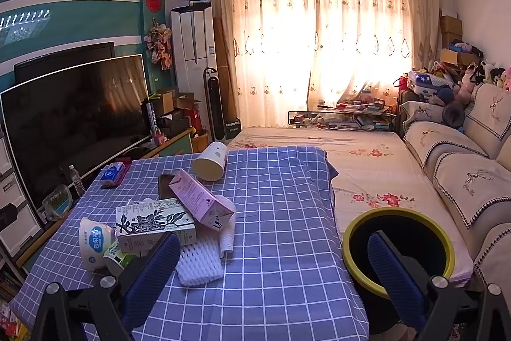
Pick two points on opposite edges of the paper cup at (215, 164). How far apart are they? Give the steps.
Physical span ≈ 6.9 cm
Edges: (202, 151), (223, 172)
Span in pixels = √((223 − 202)² + (172 − 151)²) = 30 px
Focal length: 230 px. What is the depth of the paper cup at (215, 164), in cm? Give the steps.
Depth = focal length × physical span / span in pixels = 230 × 6.9 / 30 = 52.9 cm
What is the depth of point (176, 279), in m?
0.282
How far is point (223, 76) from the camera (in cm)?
277.0
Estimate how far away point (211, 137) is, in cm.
270.7
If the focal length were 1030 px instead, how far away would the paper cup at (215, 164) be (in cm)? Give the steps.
Depth = focal length × physical span / span in pixels = 1030 × 6.9 / 30 = 236.9 cm
